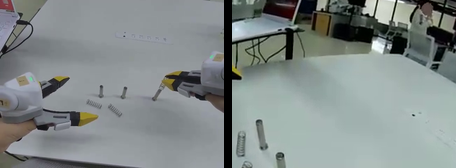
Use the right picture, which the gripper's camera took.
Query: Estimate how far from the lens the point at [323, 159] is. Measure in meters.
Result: About 0.269 m.
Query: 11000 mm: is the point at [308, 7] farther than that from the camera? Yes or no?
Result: no
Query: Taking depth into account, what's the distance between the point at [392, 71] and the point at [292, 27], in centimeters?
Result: Straight line: 47.1 cm.
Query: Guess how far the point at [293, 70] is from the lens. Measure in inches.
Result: Close to 23.6 in.
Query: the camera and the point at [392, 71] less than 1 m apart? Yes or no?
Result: yes
